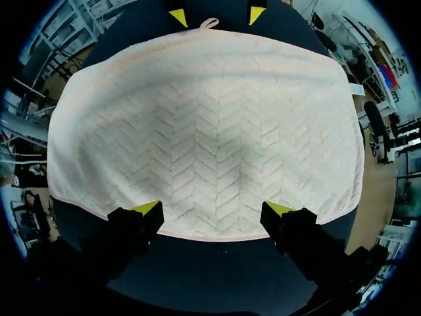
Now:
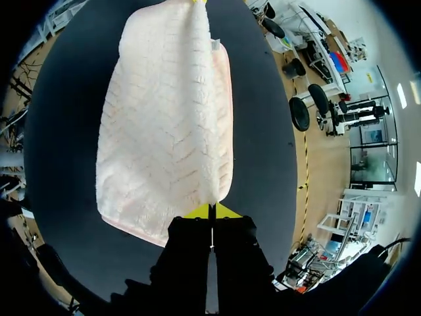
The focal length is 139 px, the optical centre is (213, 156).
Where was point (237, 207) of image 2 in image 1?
hidden
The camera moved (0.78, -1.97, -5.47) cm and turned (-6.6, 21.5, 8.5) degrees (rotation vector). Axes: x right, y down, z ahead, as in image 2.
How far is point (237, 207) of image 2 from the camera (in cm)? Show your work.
In image 1: hidden, so can't triangulate
Depth ≈ 24.5 cm
